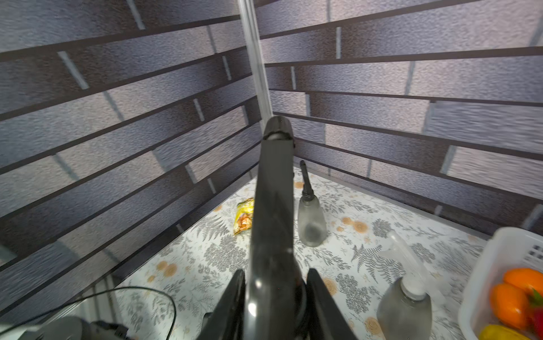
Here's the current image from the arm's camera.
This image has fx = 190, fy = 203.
Query: What is the lateral distance, with direction, from the gripper tips to the translucent white nozzle at pixel [419, 284]?
Result: Right 20.5 centimetres
Query: How far is the black spray nozzle at pixel [308, 195] from the end of the gripper fingers?
Result: 38.3 centimetres
Query: how much further forward from the fingertips to the translucent white nozzle at pixel [419, 284]
Result: 11.4 centimetres
Query: Give the vertical distance between the gripper's pointing direction and the translucent white nozzle at pixel [419, 284] in the hand-mounted camera view.
Result: Down 16.5 centimetres
